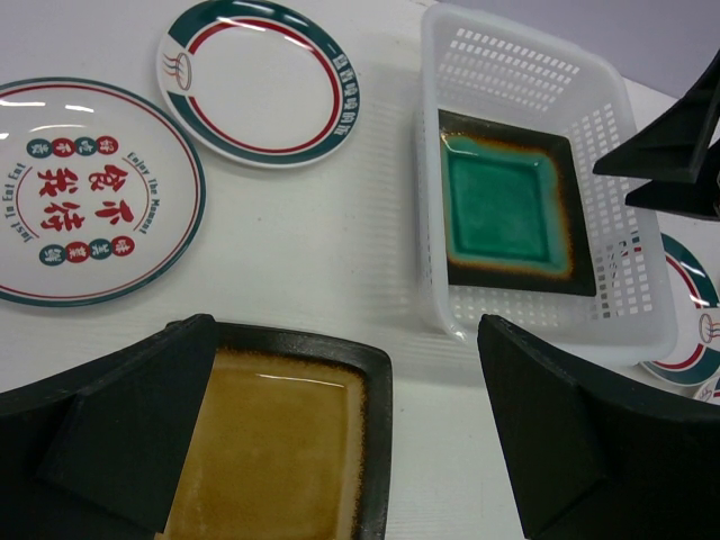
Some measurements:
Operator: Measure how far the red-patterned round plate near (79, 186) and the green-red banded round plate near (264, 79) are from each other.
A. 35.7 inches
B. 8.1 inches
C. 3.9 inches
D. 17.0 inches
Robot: B. 8.1 inches
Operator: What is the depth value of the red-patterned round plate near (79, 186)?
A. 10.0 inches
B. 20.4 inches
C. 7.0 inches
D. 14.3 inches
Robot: D. 14.3 inches
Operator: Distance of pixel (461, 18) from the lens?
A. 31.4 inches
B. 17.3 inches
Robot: B. 17.3 inches
